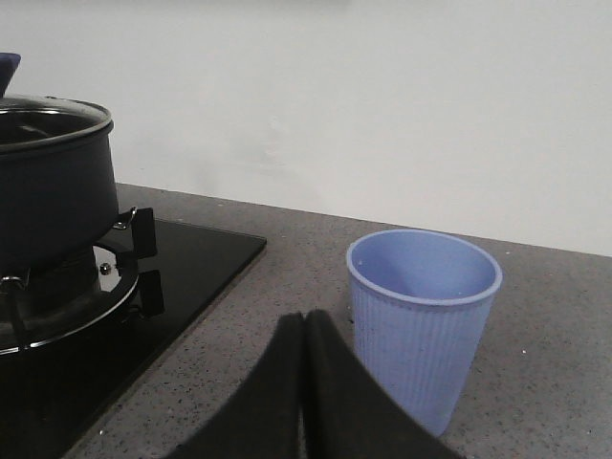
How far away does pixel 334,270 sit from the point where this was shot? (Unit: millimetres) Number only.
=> 462
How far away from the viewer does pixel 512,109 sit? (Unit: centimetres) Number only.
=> 48.8
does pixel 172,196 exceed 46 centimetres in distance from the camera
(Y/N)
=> Y
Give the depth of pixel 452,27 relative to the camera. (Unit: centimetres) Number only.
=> 47.9
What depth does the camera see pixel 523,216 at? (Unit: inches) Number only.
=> 20.4
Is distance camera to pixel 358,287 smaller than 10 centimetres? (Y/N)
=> N
